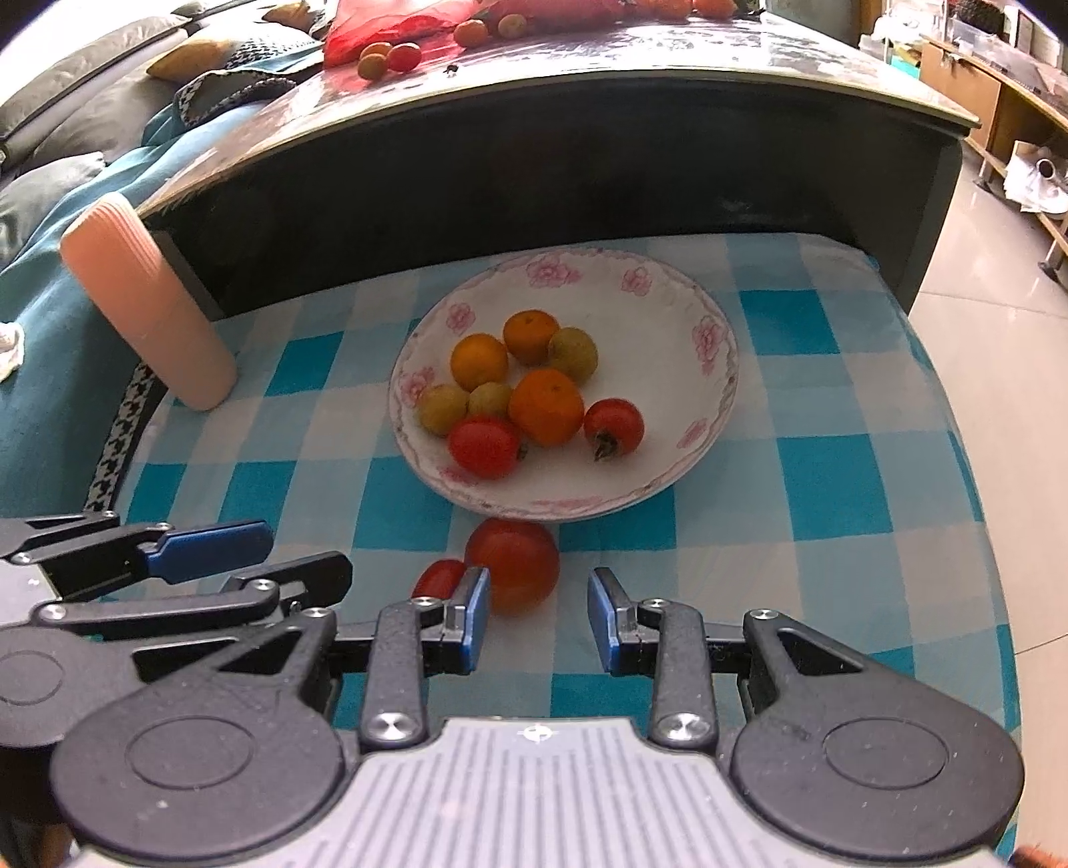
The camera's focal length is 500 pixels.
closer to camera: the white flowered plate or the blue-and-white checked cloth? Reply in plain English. It's the blue-and-white checked cloth.
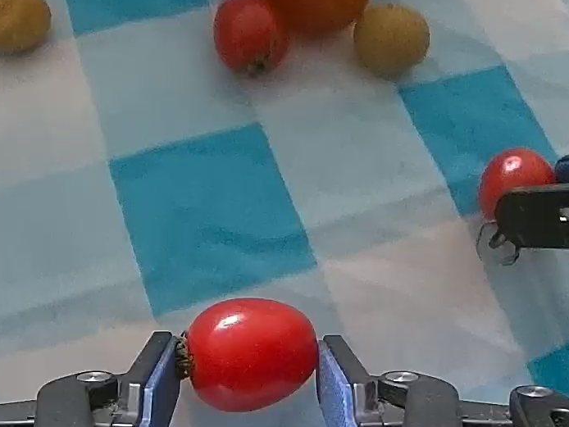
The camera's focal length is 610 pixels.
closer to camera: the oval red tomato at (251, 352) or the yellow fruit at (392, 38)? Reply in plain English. It's the oval red tomato.
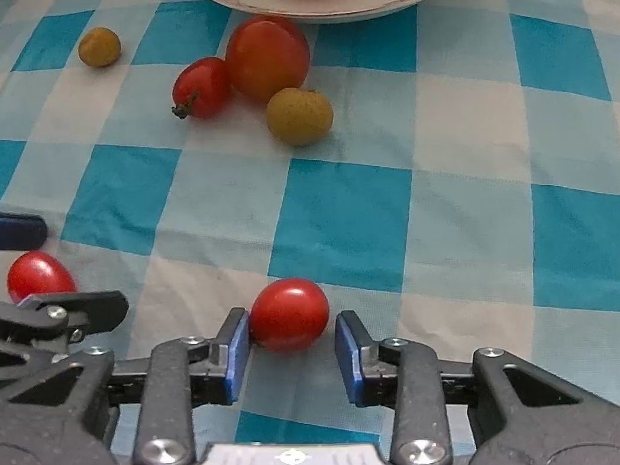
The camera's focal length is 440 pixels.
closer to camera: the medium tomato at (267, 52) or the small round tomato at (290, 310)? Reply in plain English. It's the small round tomato.
